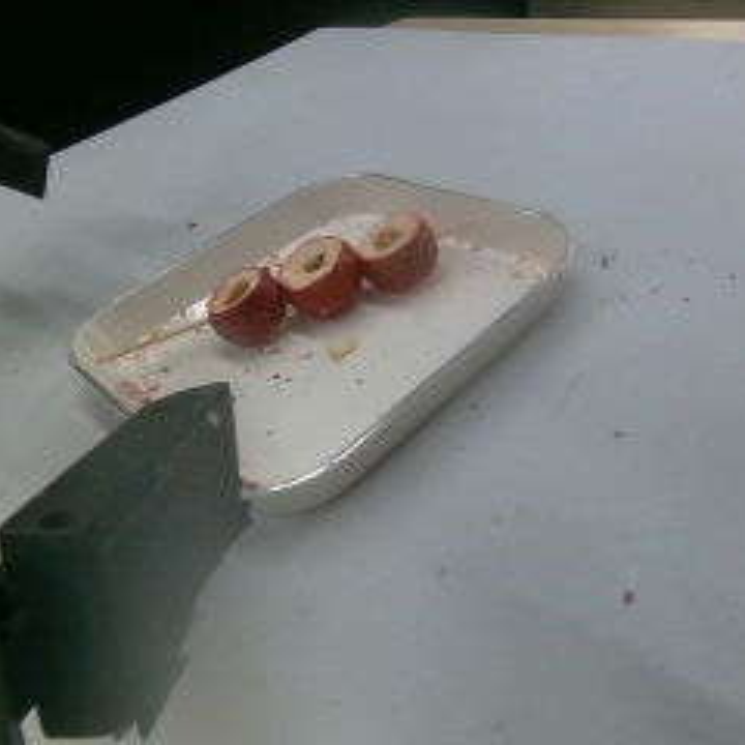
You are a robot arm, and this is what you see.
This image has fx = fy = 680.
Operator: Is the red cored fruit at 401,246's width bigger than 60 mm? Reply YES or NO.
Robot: NO
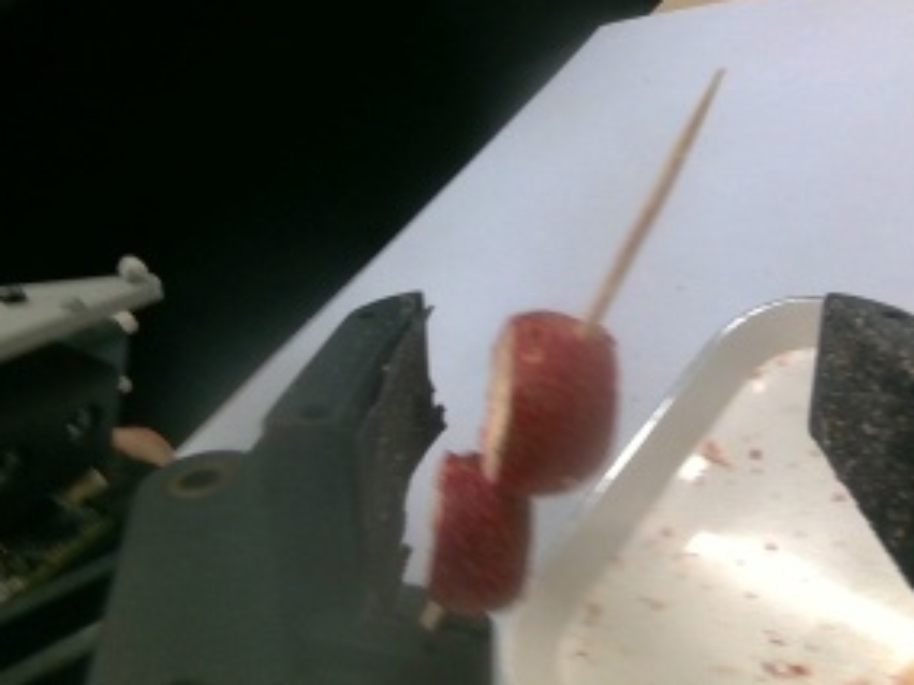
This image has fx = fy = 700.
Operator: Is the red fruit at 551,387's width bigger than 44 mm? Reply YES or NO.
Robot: NO
